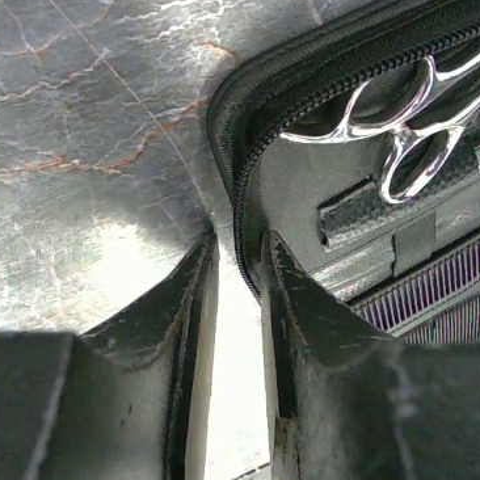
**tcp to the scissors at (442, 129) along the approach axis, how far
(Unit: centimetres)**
About 2.1 centimetres, forward only.

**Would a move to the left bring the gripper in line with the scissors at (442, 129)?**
No.

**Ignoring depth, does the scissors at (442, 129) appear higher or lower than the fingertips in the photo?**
In the photo, the scissors at (442, 129) appears higher than the fingertips.

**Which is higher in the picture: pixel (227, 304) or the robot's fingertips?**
The robot's fingertips are higher in the picture.

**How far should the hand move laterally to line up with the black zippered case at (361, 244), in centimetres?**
Roughly 4.2 centimetres to the right for the black zippered case at (361, 244).

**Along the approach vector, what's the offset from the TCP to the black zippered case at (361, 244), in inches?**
That'd be 0.5 inches.

